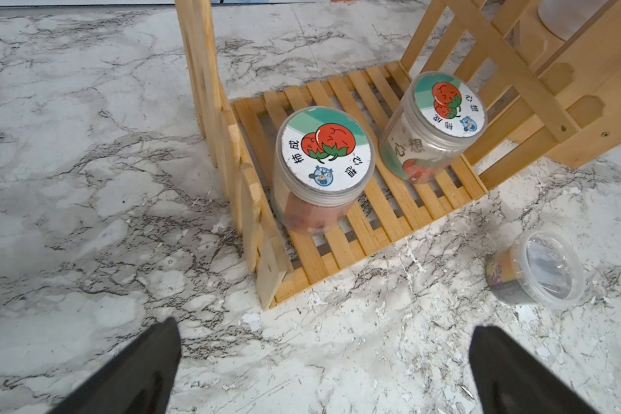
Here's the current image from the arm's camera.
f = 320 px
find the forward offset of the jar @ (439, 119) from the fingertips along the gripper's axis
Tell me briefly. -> About 219 mm along the axis.
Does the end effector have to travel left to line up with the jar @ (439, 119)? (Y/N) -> N
